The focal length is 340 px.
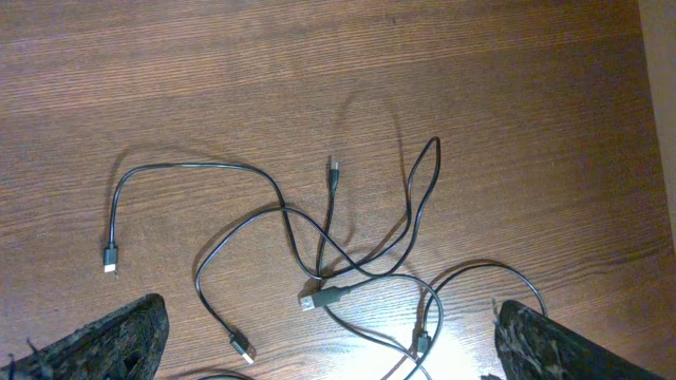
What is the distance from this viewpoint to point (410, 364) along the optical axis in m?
0.350

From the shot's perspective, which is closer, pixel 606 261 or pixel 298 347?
pixel 298 347

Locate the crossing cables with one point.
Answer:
(190, 165)

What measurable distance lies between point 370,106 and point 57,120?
282mm

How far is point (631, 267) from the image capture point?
0.405 metres

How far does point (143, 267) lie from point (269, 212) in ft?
0.399

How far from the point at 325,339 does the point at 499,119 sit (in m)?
0.294

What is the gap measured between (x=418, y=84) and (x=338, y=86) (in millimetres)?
85

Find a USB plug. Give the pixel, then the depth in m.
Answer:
(321, 298), 0.326 m

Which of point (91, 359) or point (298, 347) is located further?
point (298, 347)

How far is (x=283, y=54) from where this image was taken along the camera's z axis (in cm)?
33.1

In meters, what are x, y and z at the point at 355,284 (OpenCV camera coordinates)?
(0.020, 0.095, 0.340)

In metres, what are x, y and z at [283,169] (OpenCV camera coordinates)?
(-0.049, -0.019, 0.329)

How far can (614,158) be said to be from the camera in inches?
15.82

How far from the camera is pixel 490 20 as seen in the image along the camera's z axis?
37.4cm

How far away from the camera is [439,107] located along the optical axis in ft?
1.182

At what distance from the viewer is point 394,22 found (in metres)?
0.353

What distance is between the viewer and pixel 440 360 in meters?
0.357

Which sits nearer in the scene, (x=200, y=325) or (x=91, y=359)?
(x=91, y=359)
